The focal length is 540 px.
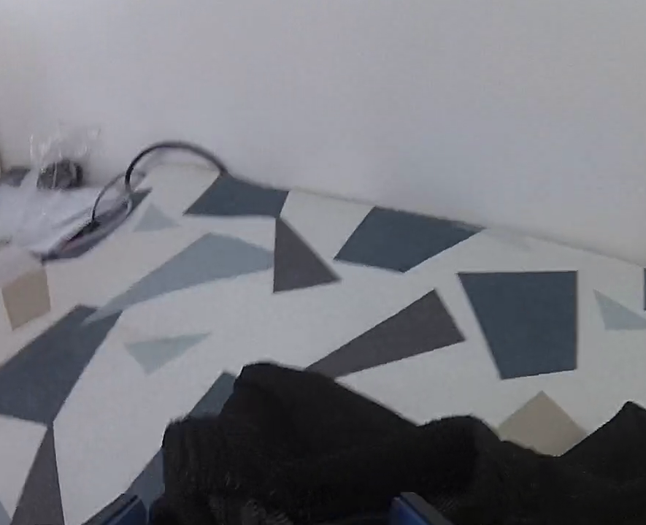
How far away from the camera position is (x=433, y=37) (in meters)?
0.46

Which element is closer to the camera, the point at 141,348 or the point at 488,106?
the point at 141,348

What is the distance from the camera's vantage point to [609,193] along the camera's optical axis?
44.4 centimetres

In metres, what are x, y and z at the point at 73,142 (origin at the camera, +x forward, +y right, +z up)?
(0.682, -0.331, 0.177)

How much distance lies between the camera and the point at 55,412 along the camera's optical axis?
0.32m

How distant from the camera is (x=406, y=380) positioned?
33.1 cm

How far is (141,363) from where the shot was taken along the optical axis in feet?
1.17

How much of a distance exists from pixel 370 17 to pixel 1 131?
612 mm

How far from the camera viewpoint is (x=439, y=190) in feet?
1.72

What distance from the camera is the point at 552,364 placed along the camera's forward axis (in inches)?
13.33

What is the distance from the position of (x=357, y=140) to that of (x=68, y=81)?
1.332 feet

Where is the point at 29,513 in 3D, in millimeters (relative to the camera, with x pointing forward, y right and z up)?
(244, -160, -132)

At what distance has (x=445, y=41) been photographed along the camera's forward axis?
0.46 meters

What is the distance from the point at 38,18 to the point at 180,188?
33.5 cm

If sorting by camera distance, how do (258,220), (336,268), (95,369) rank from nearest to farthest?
(95,369) < (336,268) < (258,220)

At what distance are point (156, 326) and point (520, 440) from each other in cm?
26.7

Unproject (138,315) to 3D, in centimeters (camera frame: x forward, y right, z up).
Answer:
(40.9, -14.4, -3.9)

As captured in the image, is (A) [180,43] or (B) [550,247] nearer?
(B) [550,247]

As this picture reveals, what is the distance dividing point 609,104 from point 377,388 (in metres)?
0.32

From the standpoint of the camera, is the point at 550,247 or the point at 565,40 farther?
the point at 550,247

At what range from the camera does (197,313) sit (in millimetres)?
405

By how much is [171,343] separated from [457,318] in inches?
8.09

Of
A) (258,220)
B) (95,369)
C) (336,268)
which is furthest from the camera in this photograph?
(258,220)
